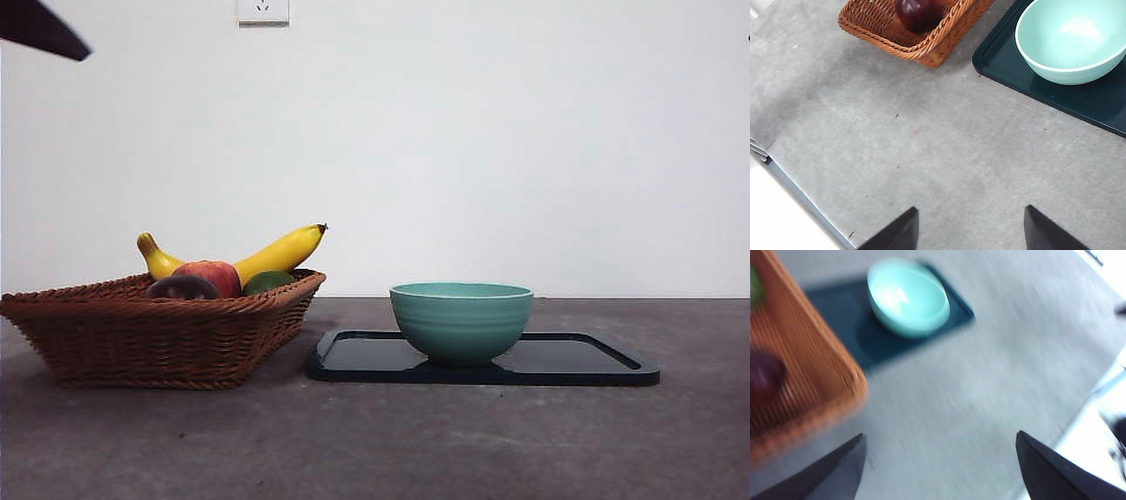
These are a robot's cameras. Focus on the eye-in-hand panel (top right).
- Which side of the fingers is the plum @ [919, 7] on, and how far over?
a: 2.7 in right b: 2.7 in left
- b
- For this image, determine the depth of the plum @ [919, 7].
a: 63.2 in b: 33.1 in c: 17.4 in d: 120.6 in
- c
